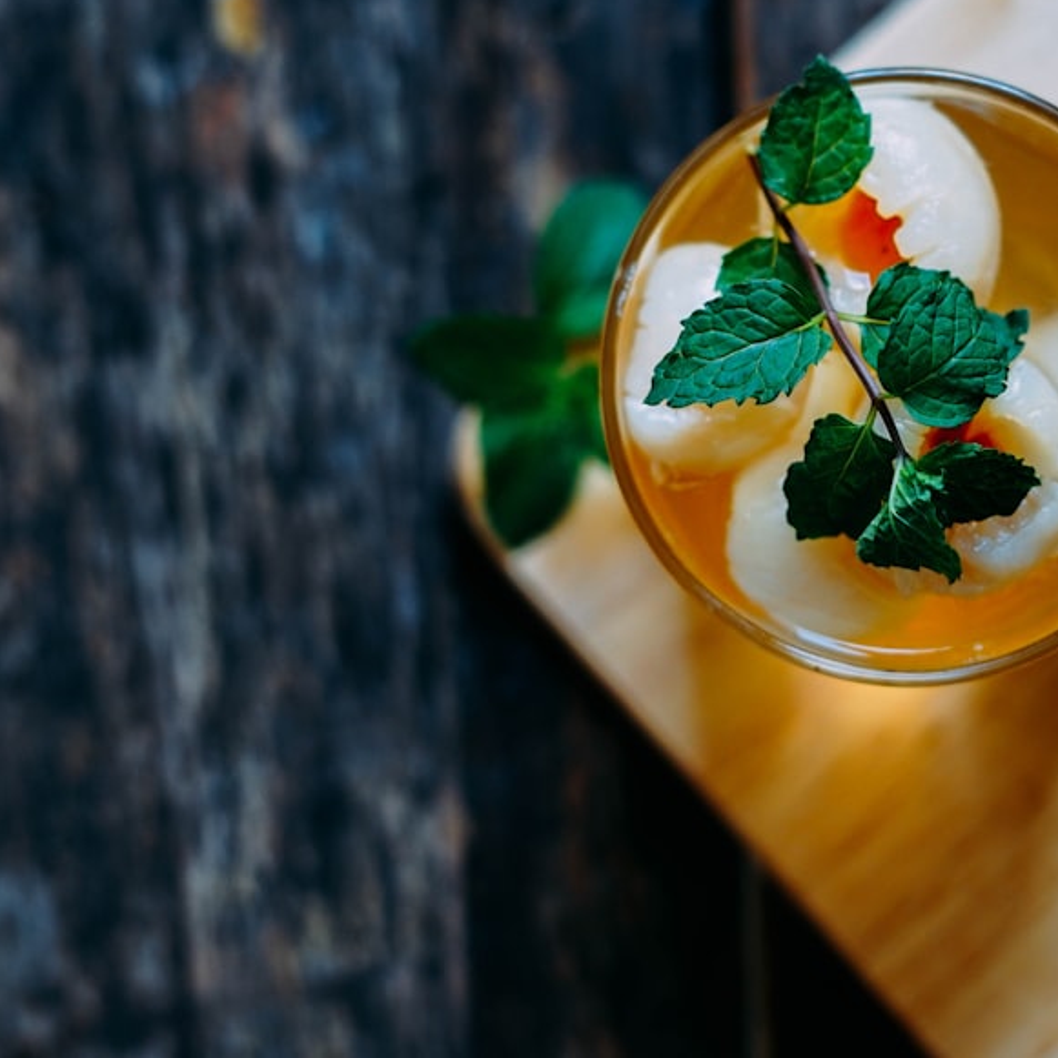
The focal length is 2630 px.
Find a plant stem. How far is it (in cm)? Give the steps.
Pixel: (831, 314)
Endpoints: (751, 157), (907, 456)
Size in the image = √((907 − 751)² + (456 − 157)²) = 337 px
Physical size ≈ 4.3 cm
Distance from the camera = focal length × physical size ÷ size in the image = 2630 × 4.3 ÷ 337 = 33.6 cm
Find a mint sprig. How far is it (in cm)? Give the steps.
Pixel: (885, 354)
Endpoints: (773, 106), (951, 579)
Size in the image = √((951 − 773)² + (579 − 106)²) = 505 px
Physical size ≈ 6.3 cm
Distance from the camera = focal length × physical size ÷ size in the image = 2630 × 6.3 ÷ 505 = 32.8 cm
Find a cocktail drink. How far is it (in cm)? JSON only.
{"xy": [907, 374], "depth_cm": 32.5}
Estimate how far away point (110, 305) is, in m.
0.455
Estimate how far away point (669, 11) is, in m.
0.451
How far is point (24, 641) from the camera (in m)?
0.455
